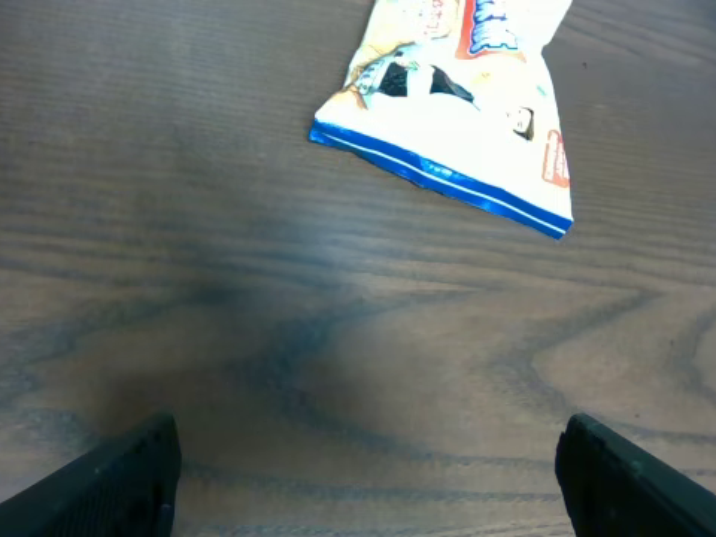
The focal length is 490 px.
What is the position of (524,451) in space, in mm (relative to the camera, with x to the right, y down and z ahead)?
(70, 77, 202)

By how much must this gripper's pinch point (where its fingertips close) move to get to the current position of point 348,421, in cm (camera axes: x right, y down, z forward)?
(-0.4, 2.5, 9.3)

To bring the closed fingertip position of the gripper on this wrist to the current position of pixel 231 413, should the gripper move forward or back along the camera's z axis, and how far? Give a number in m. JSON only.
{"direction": "forward", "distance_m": 0.083}

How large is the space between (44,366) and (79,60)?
0.137 meters

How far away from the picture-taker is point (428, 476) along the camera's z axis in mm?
188

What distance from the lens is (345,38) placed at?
0.874ft

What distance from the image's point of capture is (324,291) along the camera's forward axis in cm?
20.6

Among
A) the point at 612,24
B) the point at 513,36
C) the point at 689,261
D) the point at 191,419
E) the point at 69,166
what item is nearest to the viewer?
the point at 191,419

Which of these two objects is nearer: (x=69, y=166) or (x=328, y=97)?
(x=69, y=166)

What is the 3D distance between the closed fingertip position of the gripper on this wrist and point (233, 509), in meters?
0.097

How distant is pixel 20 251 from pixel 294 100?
135 mm

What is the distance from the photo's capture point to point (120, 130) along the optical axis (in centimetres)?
20.9

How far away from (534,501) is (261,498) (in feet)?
0.360

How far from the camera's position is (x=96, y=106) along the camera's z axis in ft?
0.690

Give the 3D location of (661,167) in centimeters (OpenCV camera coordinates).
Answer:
(19.0, -6.3, 29.8)

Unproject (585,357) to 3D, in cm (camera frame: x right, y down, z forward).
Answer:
(10.8, 4.2, 22.8)

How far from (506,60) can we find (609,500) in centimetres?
21.8

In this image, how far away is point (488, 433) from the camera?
0.201 metres

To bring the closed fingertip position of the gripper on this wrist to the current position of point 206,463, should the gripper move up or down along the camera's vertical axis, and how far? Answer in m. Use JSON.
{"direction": "down", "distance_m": 0.034}

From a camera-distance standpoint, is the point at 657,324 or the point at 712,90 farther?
the point at 712,90

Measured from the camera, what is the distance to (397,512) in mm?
180

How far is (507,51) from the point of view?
24.1 cm

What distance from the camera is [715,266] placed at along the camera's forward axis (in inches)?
10.88

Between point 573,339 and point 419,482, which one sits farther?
point 573,339

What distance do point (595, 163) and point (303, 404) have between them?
0.723ft

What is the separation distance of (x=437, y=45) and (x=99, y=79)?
15.9 cm

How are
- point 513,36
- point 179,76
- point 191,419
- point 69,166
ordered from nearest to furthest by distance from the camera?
point 191,419 → point 69,166 → point 179,76 → point 513,36
